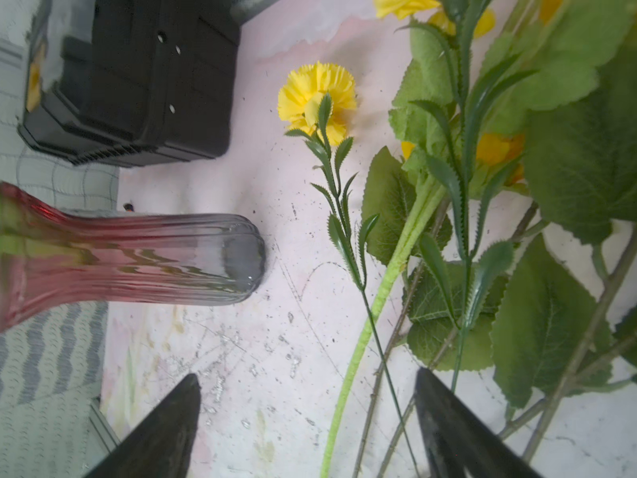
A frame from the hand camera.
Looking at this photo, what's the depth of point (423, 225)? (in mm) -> 155 mm
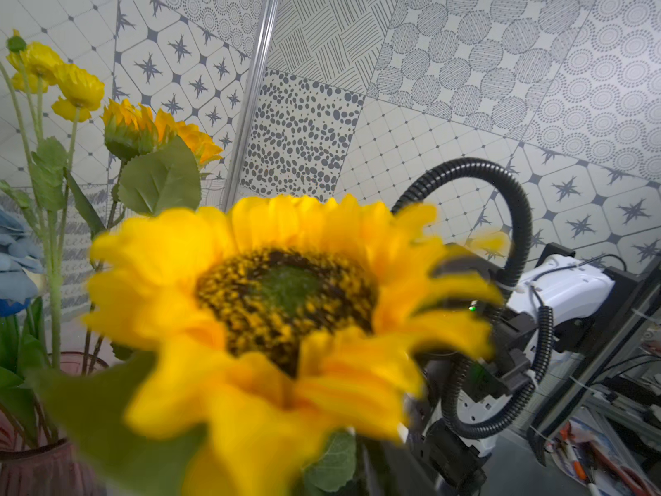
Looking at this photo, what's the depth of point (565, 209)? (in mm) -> 638 mm
